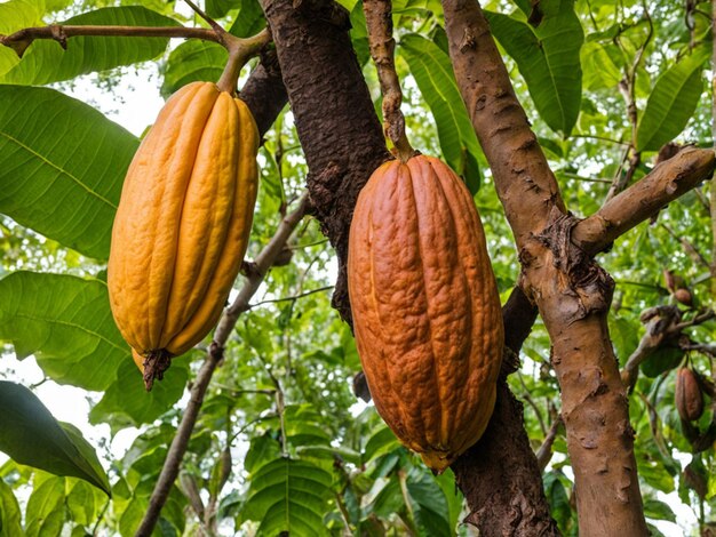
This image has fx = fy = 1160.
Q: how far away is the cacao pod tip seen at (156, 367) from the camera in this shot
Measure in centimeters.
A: About 71.7 centimeters from the camera.
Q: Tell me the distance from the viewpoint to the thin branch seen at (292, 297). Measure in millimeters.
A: Depth: 1209 millimeters.
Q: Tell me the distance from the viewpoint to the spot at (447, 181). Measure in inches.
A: The spot at (447, 181) sits about 27.3 inches away.
